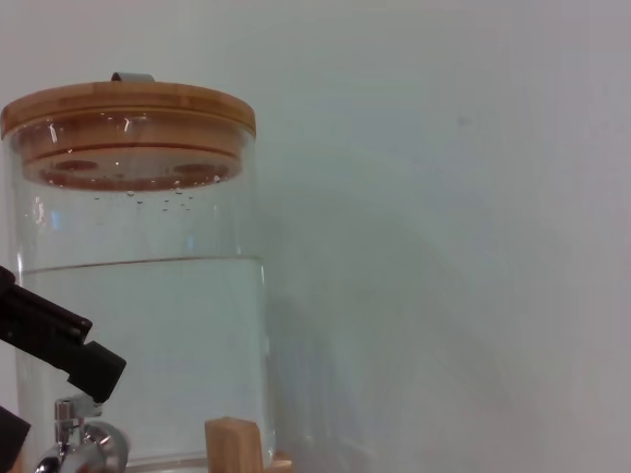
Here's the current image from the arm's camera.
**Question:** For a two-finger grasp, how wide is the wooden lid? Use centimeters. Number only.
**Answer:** 5.8

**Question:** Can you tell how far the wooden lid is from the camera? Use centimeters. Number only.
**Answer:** 34.9

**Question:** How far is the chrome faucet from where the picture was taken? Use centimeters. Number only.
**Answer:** 31.6

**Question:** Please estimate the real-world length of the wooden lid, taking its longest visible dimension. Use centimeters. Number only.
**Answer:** 14.5

